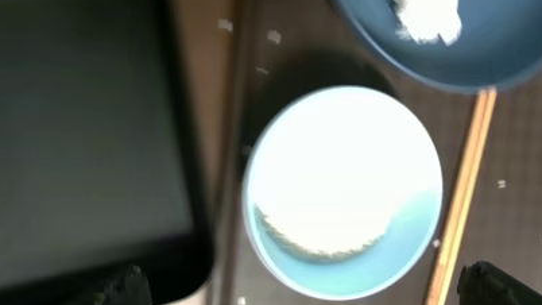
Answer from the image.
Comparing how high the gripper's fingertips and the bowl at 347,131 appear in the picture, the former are lower.
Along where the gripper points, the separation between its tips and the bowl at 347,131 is 17.6cm.
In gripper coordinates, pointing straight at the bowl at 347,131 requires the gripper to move down.
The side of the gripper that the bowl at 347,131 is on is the right.
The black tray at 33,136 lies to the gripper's left.
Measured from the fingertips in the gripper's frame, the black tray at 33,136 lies 14.6cm left, 3.5cm down and 14.0cm forward.
